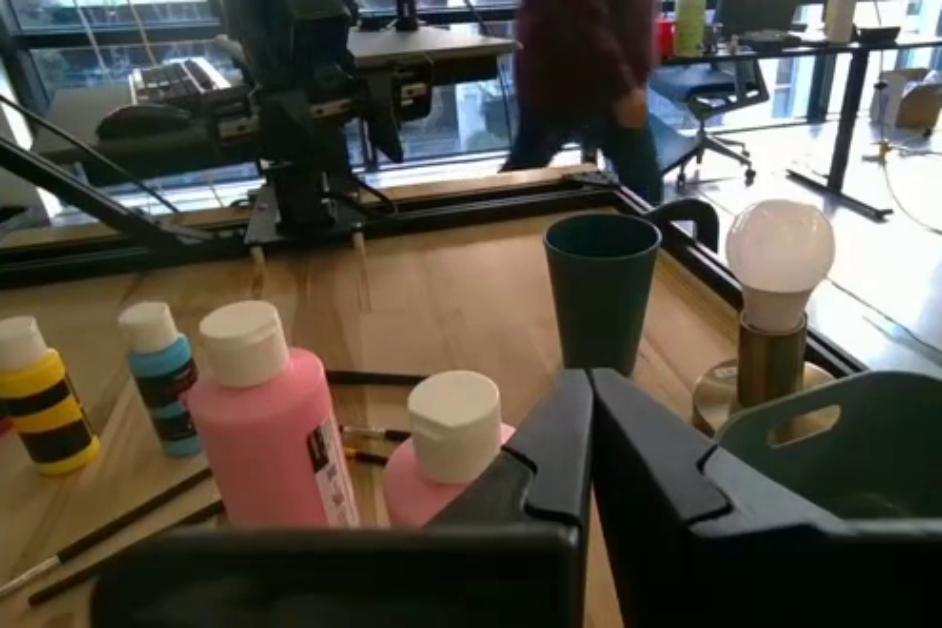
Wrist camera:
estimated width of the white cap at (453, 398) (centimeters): 2.4
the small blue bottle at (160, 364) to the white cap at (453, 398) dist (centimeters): 27.5
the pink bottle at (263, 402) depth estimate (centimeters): 22.2
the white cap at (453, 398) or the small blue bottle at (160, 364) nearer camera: white cap
